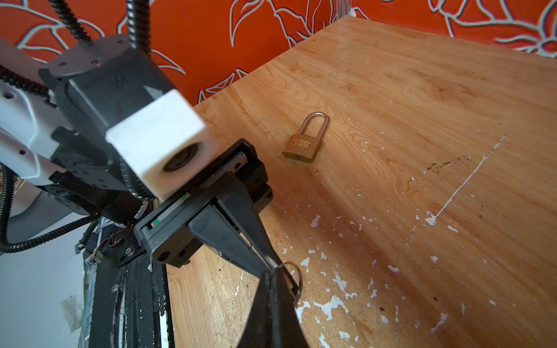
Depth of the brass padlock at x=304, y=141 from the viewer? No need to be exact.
I'd say 36 cm.

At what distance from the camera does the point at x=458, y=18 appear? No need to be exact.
Roughly 43 cm.

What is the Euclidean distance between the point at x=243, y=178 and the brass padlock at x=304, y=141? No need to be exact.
Approximately 22 cm.

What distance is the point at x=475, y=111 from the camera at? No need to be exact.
31 cm, roughly.

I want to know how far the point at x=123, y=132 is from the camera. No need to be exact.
The depth is 7 cm.

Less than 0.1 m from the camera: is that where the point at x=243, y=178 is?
Nope

